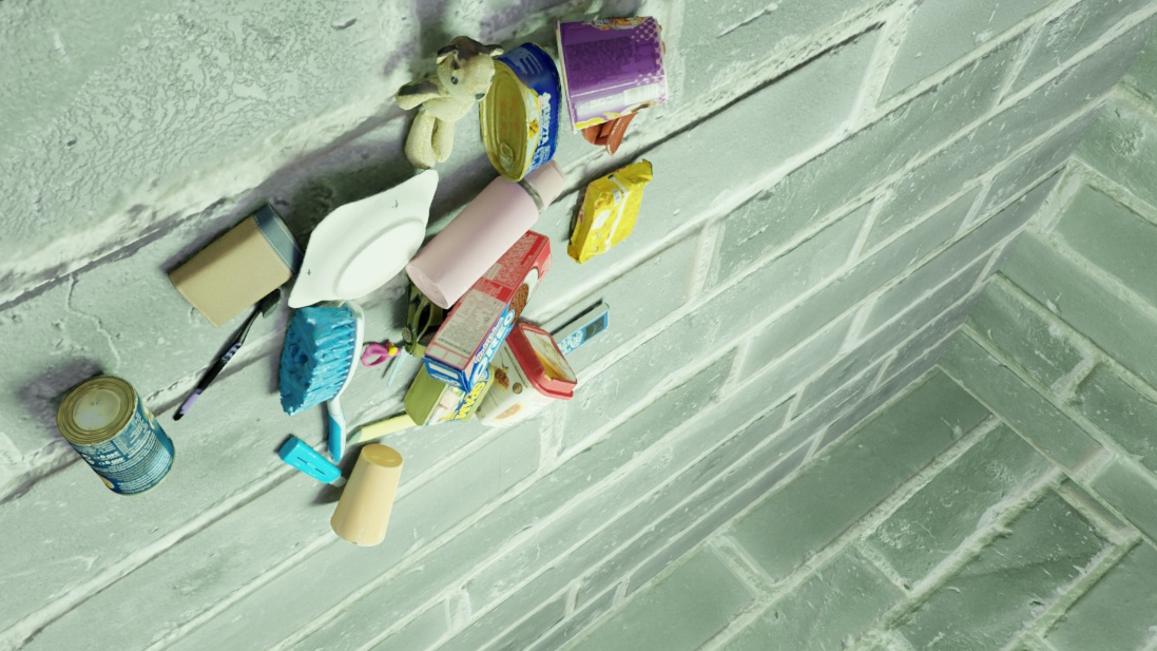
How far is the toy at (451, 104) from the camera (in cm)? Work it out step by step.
Edge pixels: (480, 42), (409, 162)
Real size parallel to the image plane ~ 13.0 cm
Size in the image = sqrt((480 - 409)**2 + (162 - 42)**2) = 139 px
Focal length ~ 970 px
Depth = focal length * real size / size in the image = 970 * 13.0 / 139 = 90.7 cm
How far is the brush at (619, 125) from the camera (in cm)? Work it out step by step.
Edge pixels: (635, 16), (613, 154)
Real size parallel to the image plane ~ 15.0 cm
Size in the image = sqrt((635 - 613)**2 + (154 - 16)**2) = 140 px
Depth = focal length * real size / size in the image = 970 * 15.0 / 140 = 103.9 cm
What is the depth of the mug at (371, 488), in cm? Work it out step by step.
Edge pixels: (384, 444), (353, 544)
Real size parallel to the image plane ~ 14.1 cm
Size in the image = sqrt((384 - 353)**2 + (544 - 444)**2) = 105 px
Depth = focal length * real size / size in the image = 970 * 14.1 / 105 = 130.3 cm
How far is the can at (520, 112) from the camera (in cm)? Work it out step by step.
Edge pixels: (525, 42), (514, 181)
Real size parallel to the image plane ~ 13.9 cm
Size in the image = sqrt((525 - 514)**2 + (181 - 42)**2) = 139 px
Depth = focal length * real size / size in the image = 970 * 13.9 / 139 = 97.0 cm
